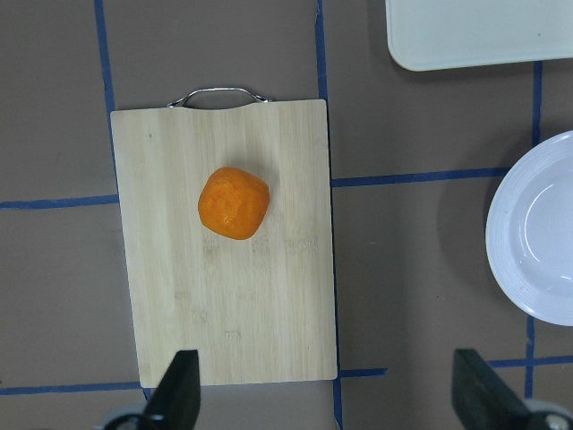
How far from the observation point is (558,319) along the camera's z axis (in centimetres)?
47.0

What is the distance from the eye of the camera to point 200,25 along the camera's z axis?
0.455 m

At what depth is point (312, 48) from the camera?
45.8cm

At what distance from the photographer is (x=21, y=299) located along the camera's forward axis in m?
0.506

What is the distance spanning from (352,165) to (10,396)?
1.705 ft

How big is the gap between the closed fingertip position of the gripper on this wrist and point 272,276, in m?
0.330

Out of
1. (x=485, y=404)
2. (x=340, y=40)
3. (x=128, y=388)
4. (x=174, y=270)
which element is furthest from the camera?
(x=128, y=388)

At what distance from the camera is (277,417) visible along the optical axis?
526 millimetres

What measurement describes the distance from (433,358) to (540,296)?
0.470 feet

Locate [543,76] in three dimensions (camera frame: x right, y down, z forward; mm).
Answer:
(285, -156, 462)

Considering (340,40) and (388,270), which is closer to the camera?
(340,40)

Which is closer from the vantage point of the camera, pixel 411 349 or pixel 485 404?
pixel 485 404

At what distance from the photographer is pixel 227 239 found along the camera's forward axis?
18.99 inches

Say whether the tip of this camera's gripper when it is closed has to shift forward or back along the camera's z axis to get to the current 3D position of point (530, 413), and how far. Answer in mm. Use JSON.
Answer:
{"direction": "back", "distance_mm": 49}

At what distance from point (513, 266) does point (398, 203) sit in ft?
0.473

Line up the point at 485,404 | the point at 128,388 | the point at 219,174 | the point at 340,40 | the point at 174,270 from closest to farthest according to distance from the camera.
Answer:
the point at 485,404, the point at 219,174, the point at 340,40, the point at 174,270, the point at 128,388

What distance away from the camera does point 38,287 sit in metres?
0.504

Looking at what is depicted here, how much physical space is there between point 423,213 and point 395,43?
19.3 centimetres

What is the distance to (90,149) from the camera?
47.7 centimetres

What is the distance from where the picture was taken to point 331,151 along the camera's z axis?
477 millimetres

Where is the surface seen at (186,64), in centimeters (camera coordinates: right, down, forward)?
(-11.4, -17.0, 46.2)

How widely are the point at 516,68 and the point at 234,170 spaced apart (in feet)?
1.090

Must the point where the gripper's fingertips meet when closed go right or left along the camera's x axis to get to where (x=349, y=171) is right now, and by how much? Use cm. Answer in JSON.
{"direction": "right", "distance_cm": 5.8}

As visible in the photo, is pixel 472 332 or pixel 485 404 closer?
pixel 485 404

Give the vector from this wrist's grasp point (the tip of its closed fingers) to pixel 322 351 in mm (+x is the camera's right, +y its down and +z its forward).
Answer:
(29, 106, 342)

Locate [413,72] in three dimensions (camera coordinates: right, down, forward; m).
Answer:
(0.138, -0.161, 0.461)
